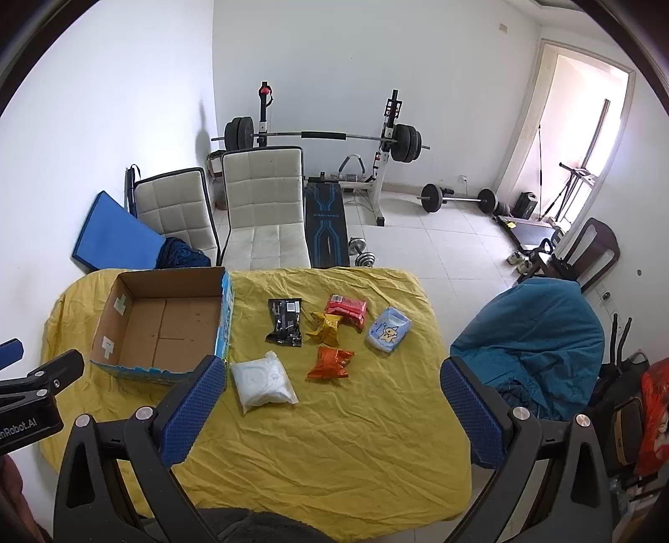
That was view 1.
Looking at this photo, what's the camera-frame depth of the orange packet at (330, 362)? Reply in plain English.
49.6 centimetres from the camera.
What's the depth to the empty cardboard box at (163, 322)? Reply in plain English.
Somewhere near 54.6 centimetres.
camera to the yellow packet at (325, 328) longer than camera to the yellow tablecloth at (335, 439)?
yes
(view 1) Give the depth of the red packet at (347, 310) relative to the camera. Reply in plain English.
That's 60.1 centimetres.
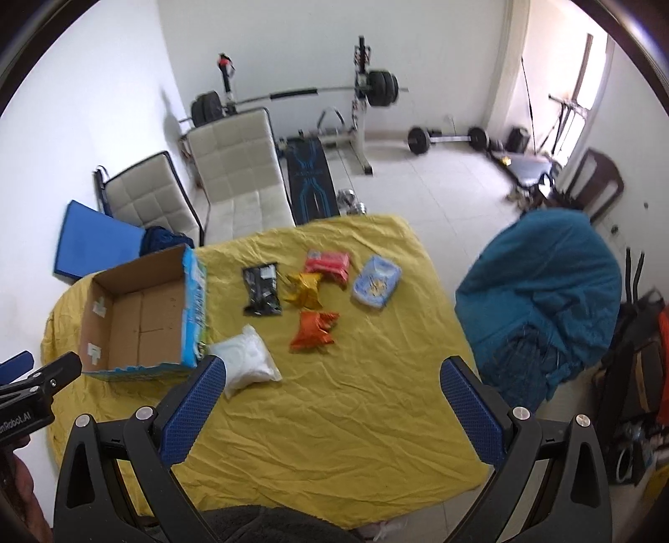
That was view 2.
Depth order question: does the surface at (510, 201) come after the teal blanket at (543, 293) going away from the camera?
yes
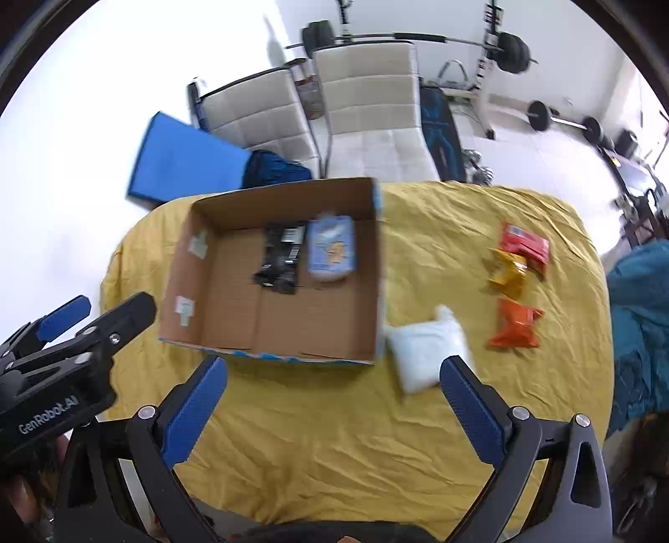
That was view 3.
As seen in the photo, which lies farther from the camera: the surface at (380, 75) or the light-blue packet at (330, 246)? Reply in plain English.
The surface at (380, 75), it's more distant.
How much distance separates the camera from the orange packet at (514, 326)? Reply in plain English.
Approximately 30.1 centimetres.
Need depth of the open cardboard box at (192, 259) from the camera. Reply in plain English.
Around 41.4 centimetres.
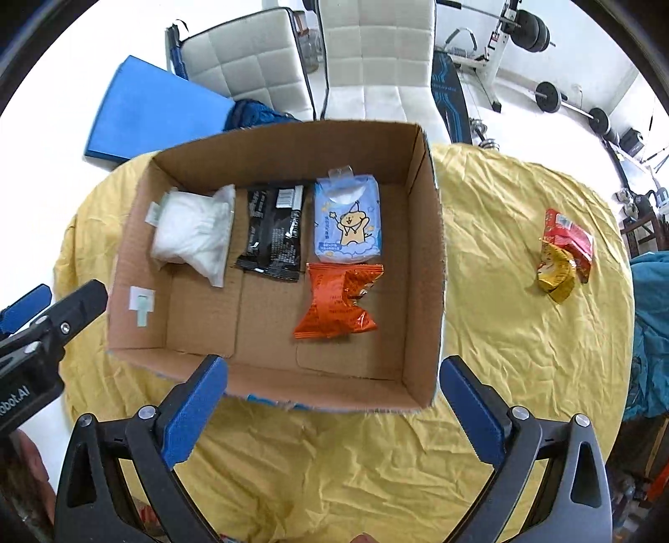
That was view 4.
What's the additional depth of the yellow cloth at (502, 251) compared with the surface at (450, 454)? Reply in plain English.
4.4 centimetres, approximately.
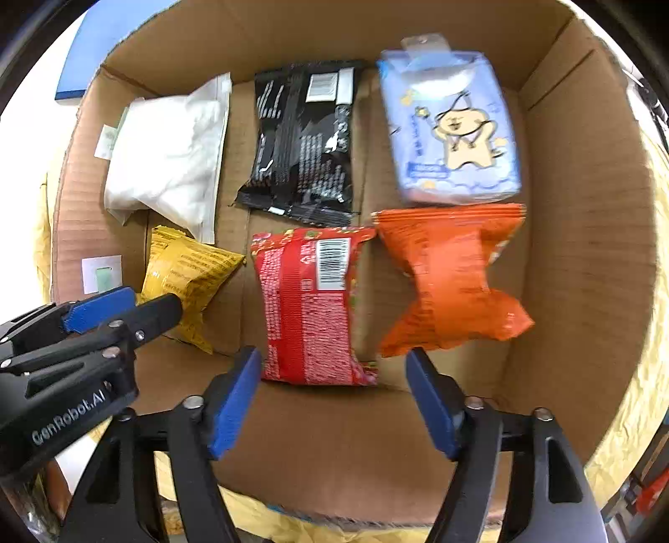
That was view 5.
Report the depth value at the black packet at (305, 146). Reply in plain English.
It's about 13.0 centimetres away.
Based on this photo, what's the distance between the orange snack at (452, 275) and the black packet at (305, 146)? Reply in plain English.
About 10.4 centimetres, straight-line.
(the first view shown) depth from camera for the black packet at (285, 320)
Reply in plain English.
59.1 centimetres or so.
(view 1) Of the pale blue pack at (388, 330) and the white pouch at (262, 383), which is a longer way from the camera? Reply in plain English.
It would be the pale blue pack.
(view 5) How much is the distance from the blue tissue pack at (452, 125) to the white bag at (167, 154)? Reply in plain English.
Looks like 15.3 centimetres.
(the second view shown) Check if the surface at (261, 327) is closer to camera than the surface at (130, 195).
yes
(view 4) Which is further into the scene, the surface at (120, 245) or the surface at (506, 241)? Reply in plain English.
The surface at (506, 241) is further.
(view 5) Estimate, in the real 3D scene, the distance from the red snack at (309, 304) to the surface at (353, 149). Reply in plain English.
Estimated: 9.7 centimetres.
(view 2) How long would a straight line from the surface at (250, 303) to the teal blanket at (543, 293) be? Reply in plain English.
approx 89.2 centimetres
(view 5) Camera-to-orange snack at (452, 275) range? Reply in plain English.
About 10.5 centimetres from the camera.
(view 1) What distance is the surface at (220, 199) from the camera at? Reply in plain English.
202.3 centimetres.
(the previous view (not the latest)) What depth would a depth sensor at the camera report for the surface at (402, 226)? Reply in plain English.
Estimated at 28.8 centimetres.
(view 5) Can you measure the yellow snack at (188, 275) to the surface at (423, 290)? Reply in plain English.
Around 13.8 centimetres, point to point.
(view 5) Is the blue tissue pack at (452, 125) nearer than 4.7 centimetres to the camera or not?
no
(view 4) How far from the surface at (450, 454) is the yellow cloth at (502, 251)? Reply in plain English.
Estimated: 26.4 centimetres.
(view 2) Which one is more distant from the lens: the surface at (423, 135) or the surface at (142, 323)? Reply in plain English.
The surface at (423, 135), it's more distant.
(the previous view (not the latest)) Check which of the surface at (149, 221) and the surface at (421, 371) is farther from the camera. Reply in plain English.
The surface at (149, 221) is further.
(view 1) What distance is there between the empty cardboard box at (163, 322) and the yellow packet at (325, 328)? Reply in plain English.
It comes to 40.9 centimetres.
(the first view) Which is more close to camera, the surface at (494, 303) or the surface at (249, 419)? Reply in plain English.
The surface at (249, 419) sits closer.
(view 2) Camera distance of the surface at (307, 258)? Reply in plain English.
Depth: 56.1 centimetres.
